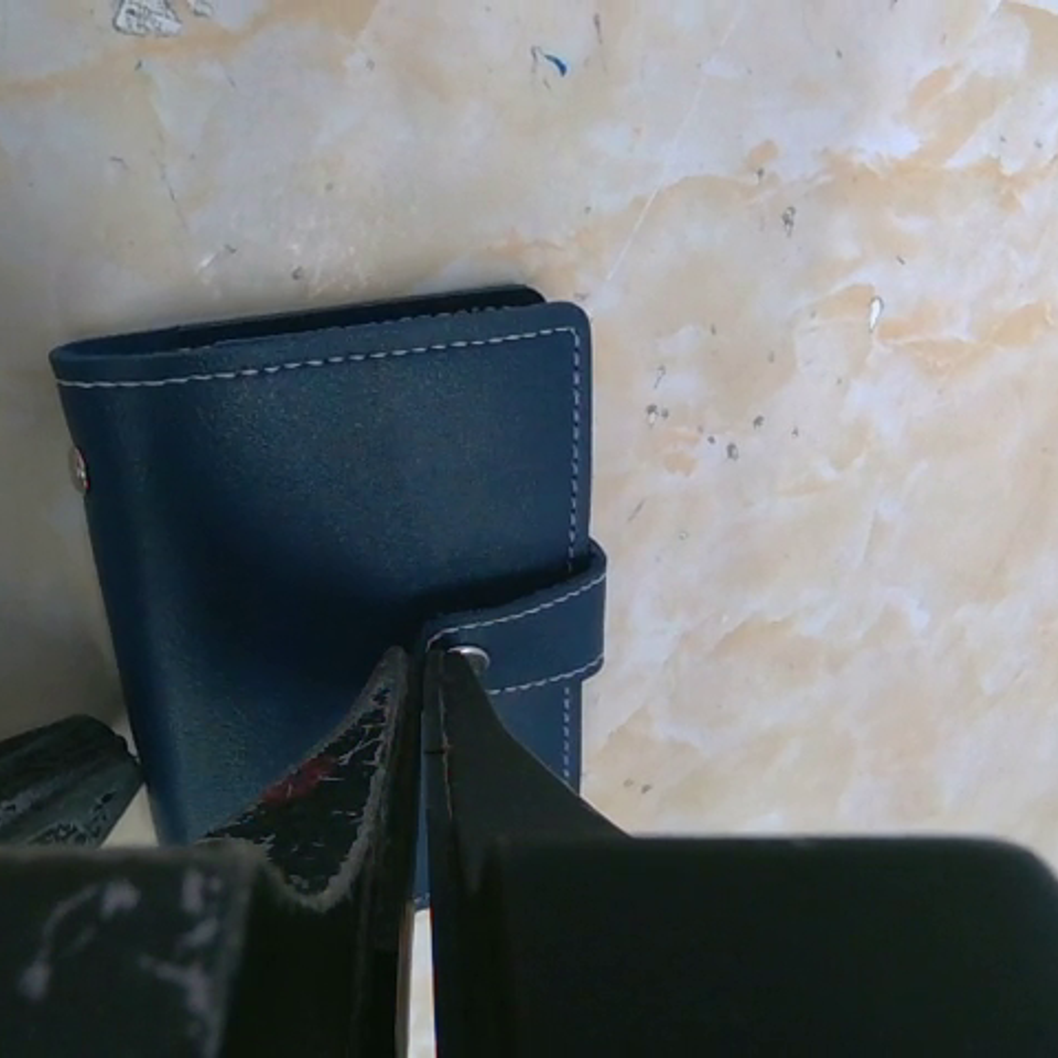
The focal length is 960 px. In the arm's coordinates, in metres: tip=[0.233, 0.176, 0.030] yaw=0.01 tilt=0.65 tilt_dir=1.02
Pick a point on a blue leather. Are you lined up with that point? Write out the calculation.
Blue leather: at (338, 452)
Where the gripper would land if lowered straight down: (407, 643)
Offset right in the image ≈ -0.012 m
Offset up in the image ≈ 0.033 m
Image right, in the arm's axes = (cos(yaw), sin(yaw)) = (cos(0.01), sin(0.01)) = (1.000, 0.010)
Image up, in the arm's axes = (-sin(yaw), cos(yaw)) = (-0.010, 1.000)
Move = offset right × image right + offset up × image up = -0.012 × (1.000, 0.010) + 0.033 × (-0.010, 1.000) = (-0.012, 0.033) m
Goal = tip + move = (0.233, 0.176) + (-0.012, 0.033) = (0.221, 0.209) m
Length of the move = √((-0.012)² + 0.033²) = 0.035 m
Lined up (within 0.02 m)? 0.035 ≥ 0.02, so no
